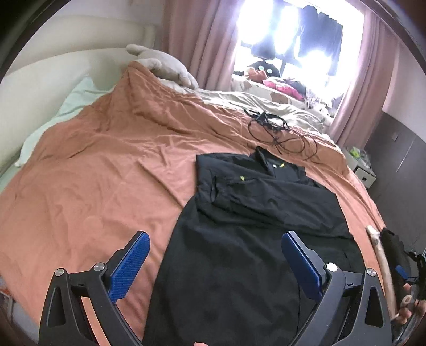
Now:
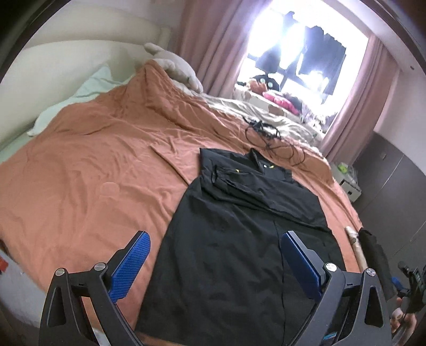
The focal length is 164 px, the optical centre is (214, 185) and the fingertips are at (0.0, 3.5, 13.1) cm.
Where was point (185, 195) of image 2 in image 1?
[177, 224]
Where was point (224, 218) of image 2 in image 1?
[227, 249]
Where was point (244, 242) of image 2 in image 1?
[252, 276]
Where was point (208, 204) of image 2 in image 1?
[207, 233]
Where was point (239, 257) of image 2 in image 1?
[247, 297]
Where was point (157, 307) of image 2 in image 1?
out of view
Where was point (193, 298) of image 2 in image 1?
out of view
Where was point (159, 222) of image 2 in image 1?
[148, 264]
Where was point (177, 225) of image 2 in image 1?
[170, 266]
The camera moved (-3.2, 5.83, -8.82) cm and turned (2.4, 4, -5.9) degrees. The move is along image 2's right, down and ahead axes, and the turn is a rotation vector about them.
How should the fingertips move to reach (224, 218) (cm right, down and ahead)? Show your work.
In image 1: (227, 249)
Lens distortion: too large to triangulate
Depth by eye ≈ 37.7 cm
Right of the camera ≈ 2.3 cm
Down from the camera ≈ 7.8 cm
From the fingertips = (right, down, depth) - fingertips = (2.3, 7.8, 37.7) - (0.0, 3.5, 13.1) = (2.3, 4.3, 24.6) cm
Would closing now pinch that exact spot? no
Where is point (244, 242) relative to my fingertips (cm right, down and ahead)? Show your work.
In image 1: (252, 276)
Lens distortion: too large to triangulate
Depth by eye ≈ 34.4 cm
Right of the camera ≈ 6.7 cm
Down from the camera ≈ 12.6 cm
From the fingertips = (right, down, depth) - fingertips = (6.7, 12.6, 34.4) - (0.0, 3.5, 13.1) = (6.7, 9.1, 21.3) cm
Would closing now pinch that exact spot? no
